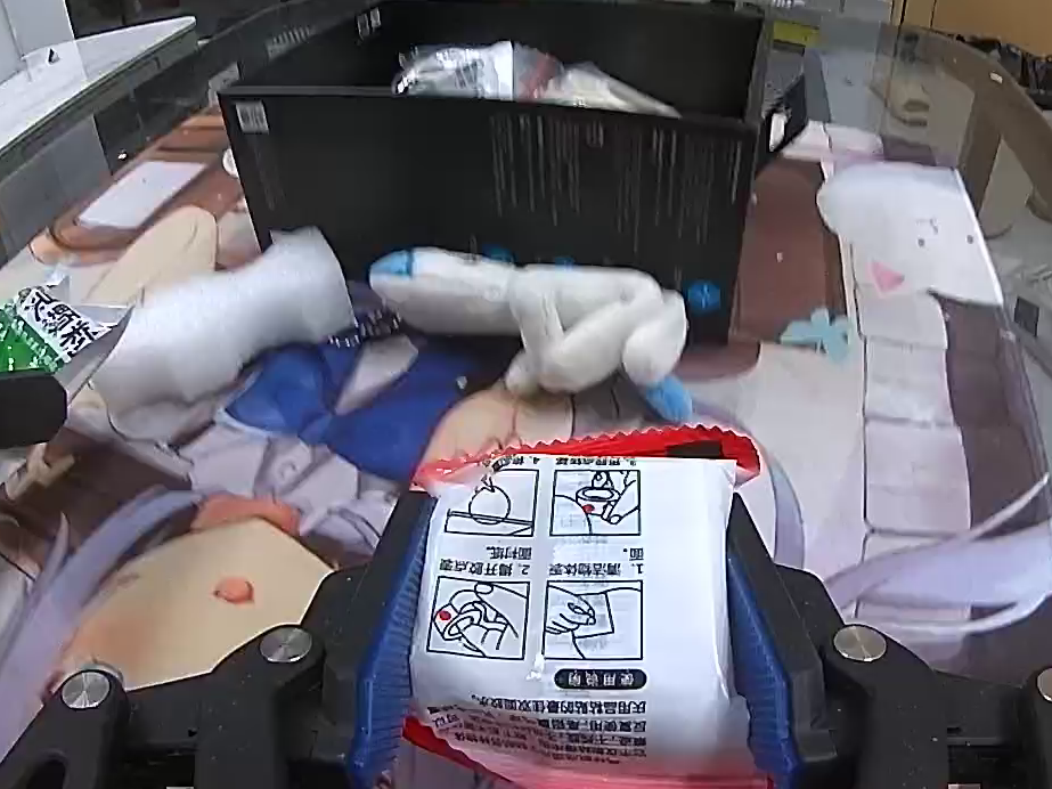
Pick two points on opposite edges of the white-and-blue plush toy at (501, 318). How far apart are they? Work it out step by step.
Physical span ~ 8.8 cm
Opposite edges: (380, 297), (682, 350)
Span in pixels = sqrt((682 - 380)**2 + (350 - 297)**2) = 307 px
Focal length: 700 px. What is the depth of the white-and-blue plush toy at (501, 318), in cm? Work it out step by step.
Depth = focal length * physical span / span in pixels = 700 * 8.8 / 307 = 20.1 cm
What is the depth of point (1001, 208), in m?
0.325
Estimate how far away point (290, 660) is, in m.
0.071
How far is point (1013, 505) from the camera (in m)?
0.165
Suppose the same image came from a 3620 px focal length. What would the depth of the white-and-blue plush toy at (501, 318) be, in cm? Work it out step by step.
Depth = focal length * physical span / span in pixels = 3620 * 8.8 / 307 = 103.8 cm
